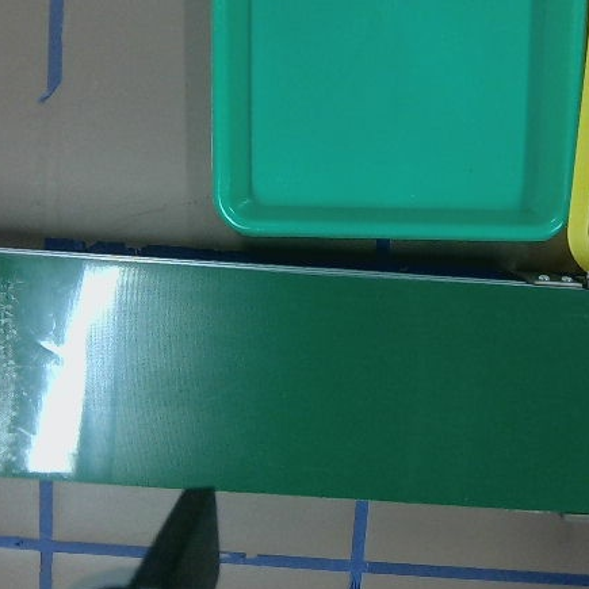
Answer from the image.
**Question:** Point the gripper at the green tray at (398, 81): going by the camera picture, up or down?
**Answer:** up

**Question:** 75 cm forward along the gripper axis — would that still leave it short of the green tray at (398, 81)?
**Answer:** no

